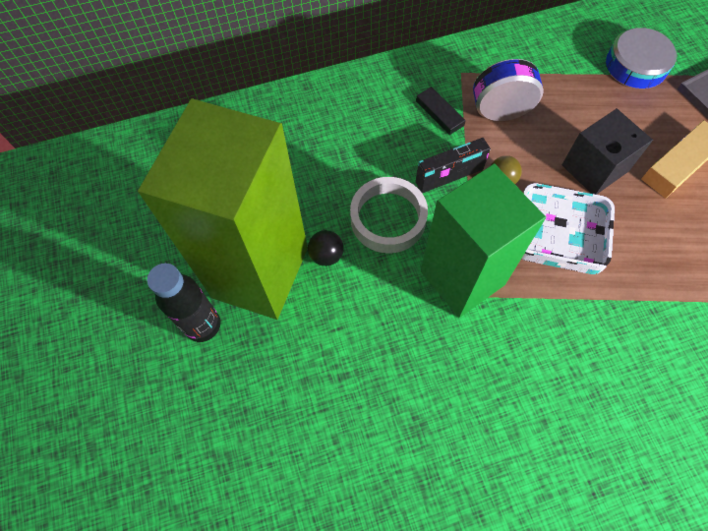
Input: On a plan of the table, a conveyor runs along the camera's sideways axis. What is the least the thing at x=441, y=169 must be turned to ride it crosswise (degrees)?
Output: 69
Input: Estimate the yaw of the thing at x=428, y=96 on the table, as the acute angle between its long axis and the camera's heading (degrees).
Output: 34
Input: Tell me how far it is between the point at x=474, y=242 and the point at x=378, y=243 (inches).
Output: 7.1
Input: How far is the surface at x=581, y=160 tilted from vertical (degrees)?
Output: 0
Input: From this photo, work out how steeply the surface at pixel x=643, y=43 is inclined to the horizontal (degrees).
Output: 0
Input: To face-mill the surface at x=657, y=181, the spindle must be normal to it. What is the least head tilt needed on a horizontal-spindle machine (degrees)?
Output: 0
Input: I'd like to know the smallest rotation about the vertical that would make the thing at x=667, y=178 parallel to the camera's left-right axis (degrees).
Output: 41
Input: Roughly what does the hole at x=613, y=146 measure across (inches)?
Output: 0.7
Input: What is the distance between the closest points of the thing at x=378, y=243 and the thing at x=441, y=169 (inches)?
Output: 0.4
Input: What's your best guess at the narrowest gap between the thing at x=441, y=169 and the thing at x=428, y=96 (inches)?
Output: 1.9
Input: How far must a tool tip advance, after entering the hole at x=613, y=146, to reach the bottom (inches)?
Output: 0.5
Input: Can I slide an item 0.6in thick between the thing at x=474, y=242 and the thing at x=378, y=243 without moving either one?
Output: Yes.
